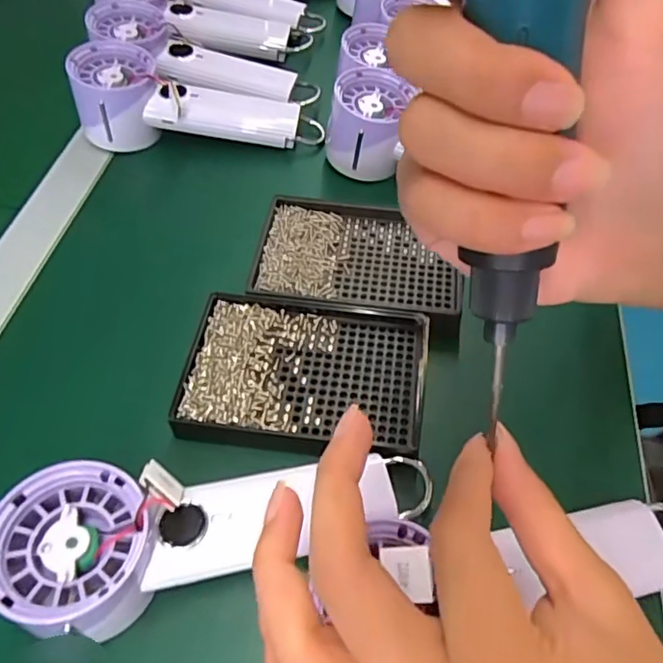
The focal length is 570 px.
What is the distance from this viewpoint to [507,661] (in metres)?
0.146

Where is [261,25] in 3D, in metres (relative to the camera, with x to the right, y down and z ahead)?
(-0.066, -0.291, 0.528)

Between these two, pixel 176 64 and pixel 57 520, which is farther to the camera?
pixel 176 64

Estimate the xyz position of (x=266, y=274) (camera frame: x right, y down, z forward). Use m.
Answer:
(-0.042, -0.038, 0.371)

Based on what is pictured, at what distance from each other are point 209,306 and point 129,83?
21.5cm

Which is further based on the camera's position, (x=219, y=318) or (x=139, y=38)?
(x=139, y=38)

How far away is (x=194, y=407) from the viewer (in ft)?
1.053

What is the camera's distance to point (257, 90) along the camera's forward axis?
47.3cm

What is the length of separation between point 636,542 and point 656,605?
2.8cm

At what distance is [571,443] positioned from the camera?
40.7cm

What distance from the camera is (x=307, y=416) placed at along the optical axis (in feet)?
1.062

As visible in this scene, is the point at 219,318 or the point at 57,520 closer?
the point at 57,520

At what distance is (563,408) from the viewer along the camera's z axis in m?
0.408

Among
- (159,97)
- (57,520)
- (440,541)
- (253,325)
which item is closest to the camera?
(440,541)

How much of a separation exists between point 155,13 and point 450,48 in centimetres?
44.4

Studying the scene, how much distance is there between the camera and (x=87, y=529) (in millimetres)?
257

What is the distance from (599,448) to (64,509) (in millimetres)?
330

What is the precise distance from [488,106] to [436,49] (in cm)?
2.0

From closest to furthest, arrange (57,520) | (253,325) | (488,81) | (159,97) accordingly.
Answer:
(488,81) < (57,520) < (253,325) < (159,97)

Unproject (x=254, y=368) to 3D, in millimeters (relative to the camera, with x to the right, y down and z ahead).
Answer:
(-45, 21, 339)

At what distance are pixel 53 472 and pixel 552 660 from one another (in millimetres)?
211

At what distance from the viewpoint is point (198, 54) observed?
0.484m

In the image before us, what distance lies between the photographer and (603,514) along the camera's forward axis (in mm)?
285
